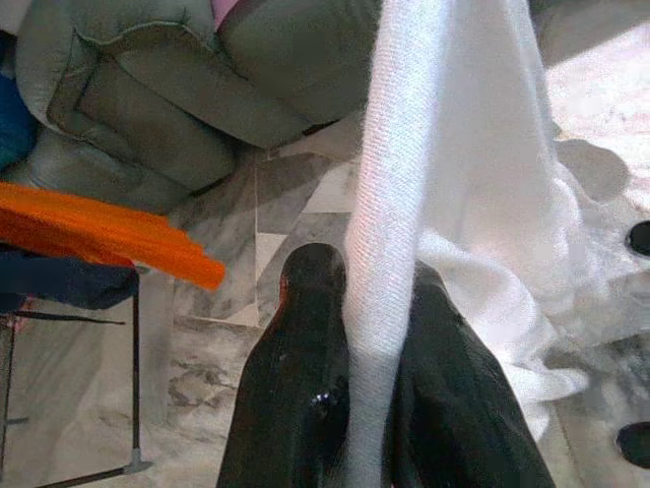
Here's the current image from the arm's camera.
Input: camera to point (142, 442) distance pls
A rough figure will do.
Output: The distance from the camera to point (142, 442) is 1054 millimetres.
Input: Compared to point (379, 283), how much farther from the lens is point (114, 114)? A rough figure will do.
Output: The depth of point (114, 114) exceeds that of point (379, 283) by 772 millimetres.
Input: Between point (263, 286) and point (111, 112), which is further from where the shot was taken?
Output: Out of point (111, 112) and point (263, 286), the one further from the camera is point (263, 286).
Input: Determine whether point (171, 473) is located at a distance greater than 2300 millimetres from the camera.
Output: no
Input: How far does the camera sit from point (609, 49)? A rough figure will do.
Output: From the viewpoint of this photo, point (609, 49) is 794 millimetres away.
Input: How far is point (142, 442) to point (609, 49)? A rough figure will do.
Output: Taking depth into account, point (142, 442) and point (609, 49) are 1392 millimetres apart.
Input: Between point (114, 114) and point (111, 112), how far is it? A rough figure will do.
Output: The distance separating point (111, 112) and point (114, 114) is roughly 7 millimetres.
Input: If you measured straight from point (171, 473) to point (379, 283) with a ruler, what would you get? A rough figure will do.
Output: The straight-line distance between point (171, 473) and point (379, 283) is 1143 millimetres.
